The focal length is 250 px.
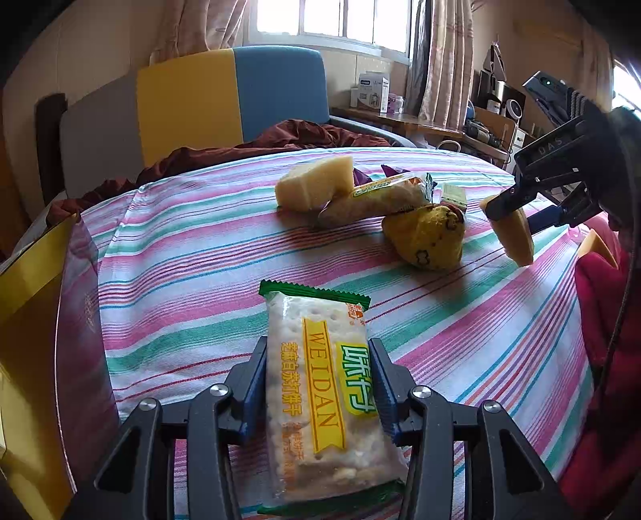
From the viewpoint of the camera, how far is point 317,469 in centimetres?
6.6

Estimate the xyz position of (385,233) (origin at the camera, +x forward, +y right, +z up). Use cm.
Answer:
(20.5, 5.7, 4.0)

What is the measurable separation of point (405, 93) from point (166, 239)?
1764 millimetres

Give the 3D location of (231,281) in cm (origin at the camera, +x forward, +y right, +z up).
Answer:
(16.3, -6.0, -0.1)

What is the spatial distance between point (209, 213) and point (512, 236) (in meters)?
0.294

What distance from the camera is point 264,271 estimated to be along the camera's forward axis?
17.1 centimetres

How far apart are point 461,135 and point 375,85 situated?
1.693 feet

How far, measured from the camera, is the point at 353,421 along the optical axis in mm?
81

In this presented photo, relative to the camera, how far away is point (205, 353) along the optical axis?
12.0 centimetres

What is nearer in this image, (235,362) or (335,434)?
(335,434)

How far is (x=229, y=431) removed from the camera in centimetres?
6.2

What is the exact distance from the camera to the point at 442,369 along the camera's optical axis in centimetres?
11.7

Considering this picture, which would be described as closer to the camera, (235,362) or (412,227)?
(235,362)

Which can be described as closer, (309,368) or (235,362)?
(309,368)

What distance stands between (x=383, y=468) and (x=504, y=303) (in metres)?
0.159

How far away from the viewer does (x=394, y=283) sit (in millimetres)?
168

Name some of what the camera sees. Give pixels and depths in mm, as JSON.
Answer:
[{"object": "cracker packet", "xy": [321, 384], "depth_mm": 89}, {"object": "striped tablecloth", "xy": [180, 280], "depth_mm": 160}, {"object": "maroon cloth", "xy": [281, 140], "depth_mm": 509}]

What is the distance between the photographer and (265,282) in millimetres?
126
